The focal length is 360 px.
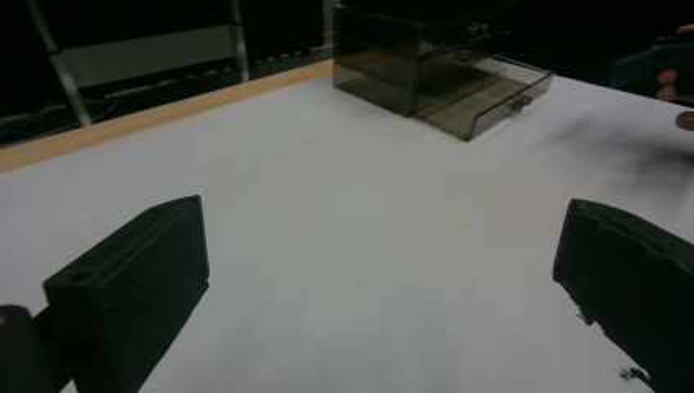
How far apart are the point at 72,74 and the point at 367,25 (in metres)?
1.44

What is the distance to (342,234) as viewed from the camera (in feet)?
0.88

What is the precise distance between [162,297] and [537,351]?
0.677 feet

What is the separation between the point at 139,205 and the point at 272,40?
2116 millimetres

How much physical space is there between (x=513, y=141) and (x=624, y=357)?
247 millimetres

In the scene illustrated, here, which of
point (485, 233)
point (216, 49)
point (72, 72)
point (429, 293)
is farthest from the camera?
point (216, 49)

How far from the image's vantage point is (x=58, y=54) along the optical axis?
1.25 metres

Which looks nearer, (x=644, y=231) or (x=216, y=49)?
(x=644, y=231)

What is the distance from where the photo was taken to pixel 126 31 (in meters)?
1.45

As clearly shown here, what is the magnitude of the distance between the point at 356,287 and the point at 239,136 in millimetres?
226

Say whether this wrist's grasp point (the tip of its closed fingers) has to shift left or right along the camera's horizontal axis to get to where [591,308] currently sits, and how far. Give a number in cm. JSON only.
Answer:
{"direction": "right", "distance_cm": 4.4}

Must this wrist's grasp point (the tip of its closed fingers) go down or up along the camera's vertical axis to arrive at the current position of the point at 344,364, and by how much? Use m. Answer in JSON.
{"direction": "down", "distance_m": 0.083}

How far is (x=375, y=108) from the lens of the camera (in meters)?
0.44

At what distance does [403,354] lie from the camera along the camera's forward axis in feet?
0.65

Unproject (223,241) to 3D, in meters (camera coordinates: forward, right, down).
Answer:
(0.259, -0.090, 0.033)

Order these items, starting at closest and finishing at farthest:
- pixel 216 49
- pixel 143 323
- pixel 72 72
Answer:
pixel 143 323
pixel 72 72
pixel 216 49

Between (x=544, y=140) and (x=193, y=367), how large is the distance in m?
0.40

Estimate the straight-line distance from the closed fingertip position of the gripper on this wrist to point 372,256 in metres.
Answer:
0.14

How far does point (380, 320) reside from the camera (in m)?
0.21

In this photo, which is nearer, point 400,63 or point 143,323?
point 143,323

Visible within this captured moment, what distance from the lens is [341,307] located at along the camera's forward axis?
219 mm

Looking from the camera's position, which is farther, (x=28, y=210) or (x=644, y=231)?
(x=28, y=210)

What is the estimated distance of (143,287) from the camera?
66 millimetres

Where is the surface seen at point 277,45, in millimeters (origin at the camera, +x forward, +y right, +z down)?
(2189, -432, -938)

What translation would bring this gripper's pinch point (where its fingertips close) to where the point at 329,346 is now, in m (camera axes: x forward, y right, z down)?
(0.085, -0.019, 0.076)

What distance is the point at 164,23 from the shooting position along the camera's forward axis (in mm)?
1524

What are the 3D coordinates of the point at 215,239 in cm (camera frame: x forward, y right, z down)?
(26.0, -9.7, 3.1)
